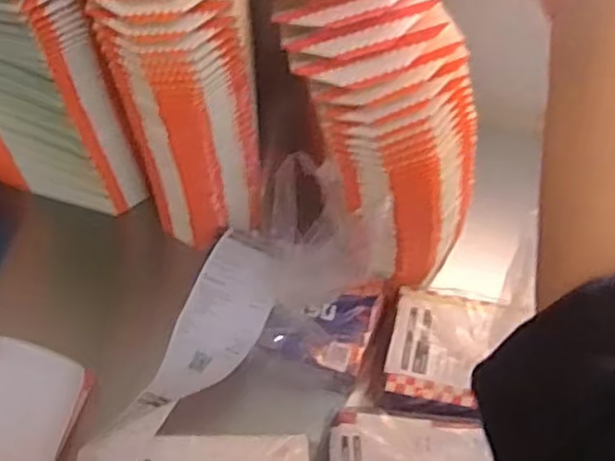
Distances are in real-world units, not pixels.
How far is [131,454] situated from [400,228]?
0.303m

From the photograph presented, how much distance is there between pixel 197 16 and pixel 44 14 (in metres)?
0.132

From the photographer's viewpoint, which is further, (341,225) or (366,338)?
(366,338)

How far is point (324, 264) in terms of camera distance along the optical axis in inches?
22.87

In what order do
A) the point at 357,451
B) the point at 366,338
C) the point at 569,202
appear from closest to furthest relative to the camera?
the point at 569,202 < the point at 357,451 < the point at 366,338

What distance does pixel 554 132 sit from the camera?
15.14 inches

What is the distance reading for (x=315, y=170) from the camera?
554 millimetres

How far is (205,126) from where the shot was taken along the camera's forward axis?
57.4 centimetres

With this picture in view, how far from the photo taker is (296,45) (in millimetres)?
495

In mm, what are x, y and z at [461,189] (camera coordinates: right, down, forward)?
(127, -32, 607)

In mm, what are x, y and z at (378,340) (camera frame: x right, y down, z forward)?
(68, 109, 671)

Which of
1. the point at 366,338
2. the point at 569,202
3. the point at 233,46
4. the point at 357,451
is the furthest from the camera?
the point at 366,338

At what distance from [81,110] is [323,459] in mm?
386

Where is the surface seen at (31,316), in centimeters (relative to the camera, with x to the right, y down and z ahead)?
(-44.6, 13.5, 102.9)

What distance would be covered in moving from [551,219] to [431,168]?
179 mm

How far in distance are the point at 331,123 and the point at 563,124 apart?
0.625 ft

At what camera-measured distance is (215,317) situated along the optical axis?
2.069 ft

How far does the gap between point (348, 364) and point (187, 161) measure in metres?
0.235

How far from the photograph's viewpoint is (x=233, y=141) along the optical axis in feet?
1.982

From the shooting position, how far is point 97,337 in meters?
1.095

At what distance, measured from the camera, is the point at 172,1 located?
1.544ft

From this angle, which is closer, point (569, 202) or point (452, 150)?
point (569, 202)
